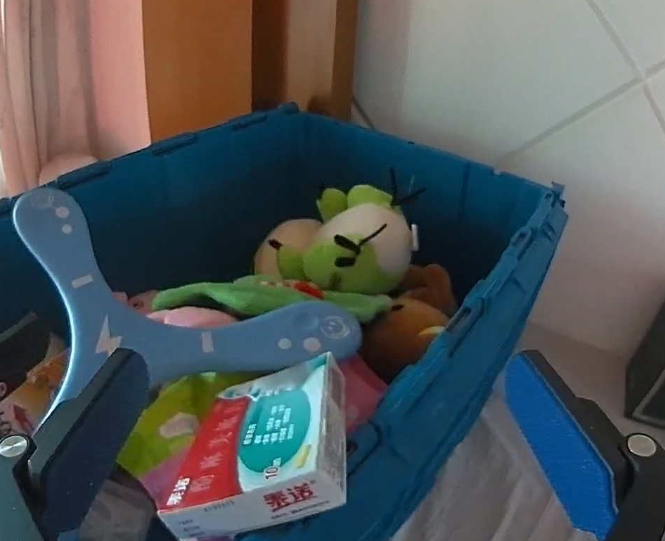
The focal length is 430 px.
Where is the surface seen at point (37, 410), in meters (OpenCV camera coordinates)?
(-0.179, 0.091, 0.212)

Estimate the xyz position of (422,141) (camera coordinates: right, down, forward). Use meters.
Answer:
(0.140, -0.198, 0.645)

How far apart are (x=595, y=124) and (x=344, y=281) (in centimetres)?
40.5

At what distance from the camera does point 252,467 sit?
14.5 centimetres

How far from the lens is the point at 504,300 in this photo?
0.272 meters

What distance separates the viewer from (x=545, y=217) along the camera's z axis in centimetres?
35.4

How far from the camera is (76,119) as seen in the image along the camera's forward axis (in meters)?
1.142

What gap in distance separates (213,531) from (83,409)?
0.265 ft

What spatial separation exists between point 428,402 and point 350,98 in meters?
0.522

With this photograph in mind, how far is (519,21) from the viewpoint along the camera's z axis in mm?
471

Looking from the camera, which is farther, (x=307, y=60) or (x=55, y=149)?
(x=55, y=149)

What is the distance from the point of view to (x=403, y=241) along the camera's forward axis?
1.392 ft

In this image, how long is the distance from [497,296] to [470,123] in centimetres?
40.5

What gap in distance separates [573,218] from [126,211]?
1.929 feet

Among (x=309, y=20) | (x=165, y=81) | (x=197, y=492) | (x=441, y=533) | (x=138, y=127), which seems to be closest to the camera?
(x=197, y=492)

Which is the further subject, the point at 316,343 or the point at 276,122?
the point at 276,122

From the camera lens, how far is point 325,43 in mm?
542

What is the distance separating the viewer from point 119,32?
3.163 ft

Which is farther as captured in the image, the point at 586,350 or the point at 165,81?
the point at 165,81

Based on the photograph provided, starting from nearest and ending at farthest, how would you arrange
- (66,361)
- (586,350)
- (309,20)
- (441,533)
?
(66,361) → (441,533) → (309,20) → (586,350)

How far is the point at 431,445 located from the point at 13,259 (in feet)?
1.300

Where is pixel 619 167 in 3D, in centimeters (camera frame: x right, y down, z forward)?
(39.3, -13.0, 48.7)

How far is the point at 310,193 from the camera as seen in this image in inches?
24.84
